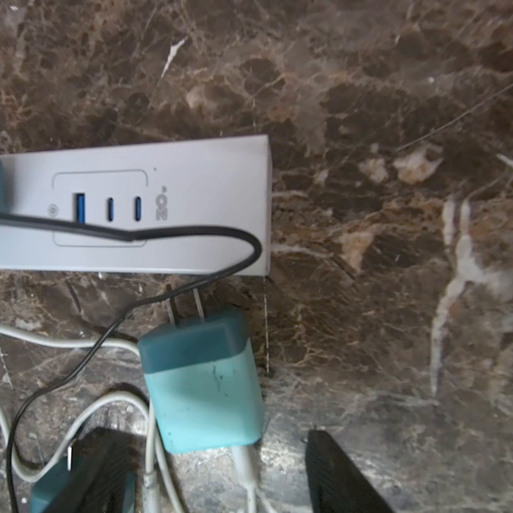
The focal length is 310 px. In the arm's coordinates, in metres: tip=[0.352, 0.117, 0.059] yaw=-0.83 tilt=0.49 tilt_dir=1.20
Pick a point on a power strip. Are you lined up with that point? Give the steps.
Power strip: pixel (142, 186)
Where the gripper would land: (230, 419)
Gap right in the picture ≈ -0.030 m
Gap up in the picture ≈ 0.079 m
Picture right, in the arm's axes = (cos(yaw), sin(yaw)) = (cos(-0.83), sin(-0.83)) = (0.675, -0.738)
Picture up, in the arm's axes = (-sin(yaw), cos(yaw)) = (0.738, 0.675)
Move = gap right × picture right + gap up × picture up = -0.030 × (0.675, -0.738) + 0.079 × (0.738, 0.675) = (0.038, 0.075) m
Target = tip + move = (0.352, 0.117) + (0.038, 0.075) = (0.390, 0.192) m
Length of the move = √(0.038² + 0.075²) = 0.084 m
Lined up (within 0.02 m)? 0.084 ≥ 0.02, so no
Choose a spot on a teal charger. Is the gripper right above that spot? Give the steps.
Teal charger: pixel (197, 358)
Where the gripper would land: (230, 419)
Gap right in the picture ≈ -0.012 m
Gap up in the picture ≈ 0.021 m
Picture right, in the arm's axes = (cos(yaw), sin(yaw)) = (cos(-0.83), sin(-0.83)) = (0.675, -0.738)
Picture up, in the arm's axes = (-sin(yaw), cos(yaw)) = (0.738, 0.675)
Move = gap right × picture right + gap up × picture up = -0.012 × (0.675, -0.738) + 0.021 × (0.738, 0.675) = (0.007, 0.023) m
Target = tip + move = (0.352, 0.117) + (0.007, 0.023) = (0.359, 0.140) m
Length of the move = √(0.007² + 0.023²) = 0.024 m
Lined up (within 0.02 m)? 0.024 ≥ 0.02, so no
